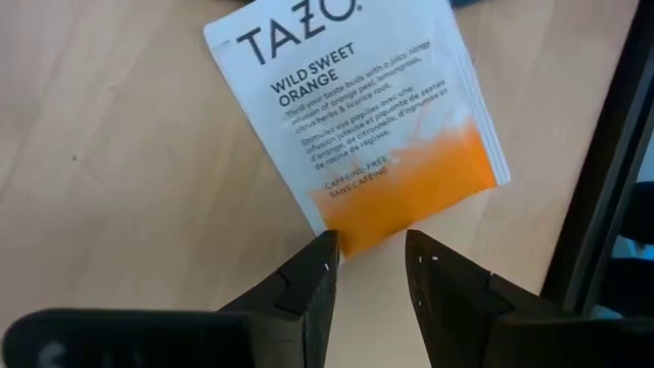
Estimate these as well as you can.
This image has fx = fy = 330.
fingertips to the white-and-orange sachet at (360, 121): 40 millimetres
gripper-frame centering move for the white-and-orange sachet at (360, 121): left by 1 millimetre, up by 40 millimetres
